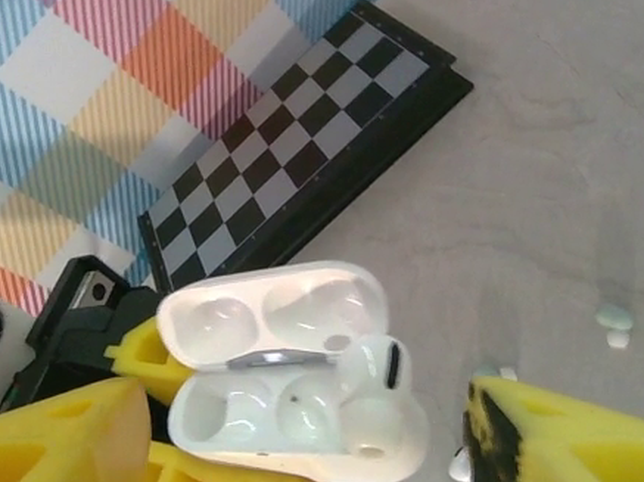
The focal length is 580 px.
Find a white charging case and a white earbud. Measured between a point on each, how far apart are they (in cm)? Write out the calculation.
White charging case: pixel (263, 335), depth ≈ 13.2 cm
White earbud: pixel (373, 367), depth ≈ 12.0 cm
Offset across the image ≈ 2.4 cm
Depth offset = 13.2 − 12.0 = 1.2 cm
Straight-line distance = √(offset across the image² + depth offset²) = √(2.4² + 1.2²) = 2.7 cm
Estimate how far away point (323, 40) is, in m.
0.630
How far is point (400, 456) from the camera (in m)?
0.118
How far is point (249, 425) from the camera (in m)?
0.130
